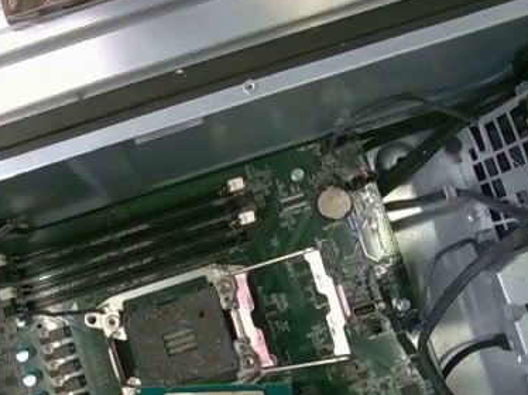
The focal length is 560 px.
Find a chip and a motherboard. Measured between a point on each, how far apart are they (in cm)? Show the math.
Chip: pixel (181, 340), depth ≈ 33.4 cm
Motherboard: pixel (253, 272), depth ≈ 33.9 cm
Difference across the image ≈ 5.9 cm
Depth difference = 33.9 - 33.4 = 0.5 cm
Total distance = √(difference across the image² + depth difference²) = √(5.9² + 0.5²) = 5.9 cm
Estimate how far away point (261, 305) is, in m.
0.34
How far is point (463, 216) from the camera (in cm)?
35.3
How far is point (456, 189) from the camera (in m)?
0.35
